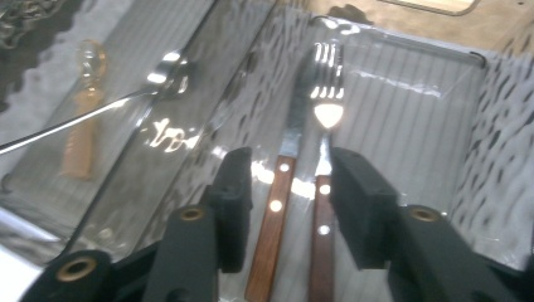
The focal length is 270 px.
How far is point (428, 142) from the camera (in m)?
0.202
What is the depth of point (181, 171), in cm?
13.5
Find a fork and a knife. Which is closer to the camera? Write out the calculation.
Fork: pixel (329, 91), depth ≈ 22.7 cm
Knife: pixel (270, 240), depth ≈ 18.3 cm
Compare the depths: 18.3 < 22.7
Answer: knife
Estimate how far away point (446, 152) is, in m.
0.198
